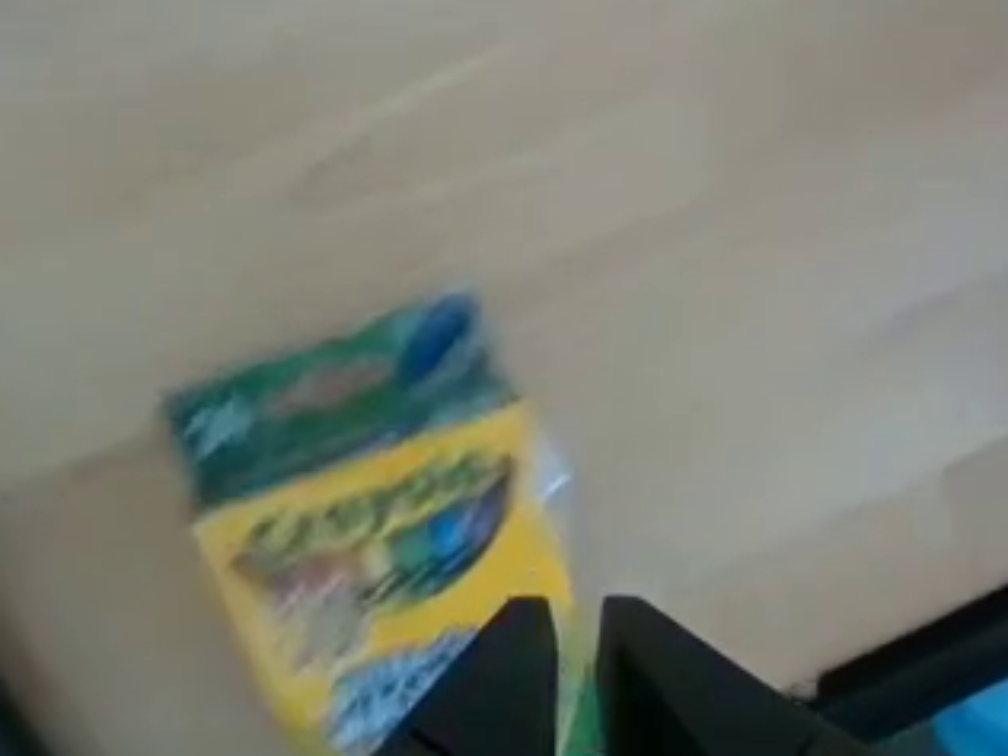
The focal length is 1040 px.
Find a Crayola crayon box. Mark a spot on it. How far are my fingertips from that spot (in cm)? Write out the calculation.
Where the fingertips would meet: pixel (563, 652), depth ≈ 11.0 cm
Crayola crayon box: pixel (378, 480), depth ≈ 21.2 cm
Forward = object depth - fingertip depth = 21.2 - 11.0 = 10.2 cm
Right of the fingertips ≈ -2.8 cm
Down from the fingertips ≈ -1.7 cm
Distance = √(forward² + right² + down²) = √(10.2² + (-2.8)² + (-1.7)²) = 10.7 cm
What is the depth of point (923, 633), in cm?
30.3
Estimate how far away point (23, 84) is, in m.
0.20
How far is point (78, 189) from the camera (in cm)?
20.9
